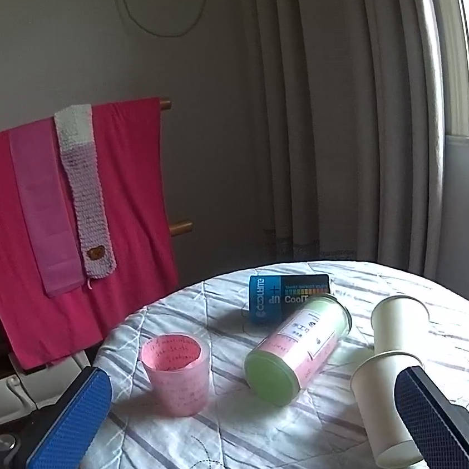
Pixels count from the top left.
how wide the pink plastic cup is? 0.061m
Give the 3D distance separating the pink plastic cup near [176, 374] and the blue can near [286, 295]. 0.191m
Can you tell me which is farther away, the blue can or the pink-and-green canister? The blue can
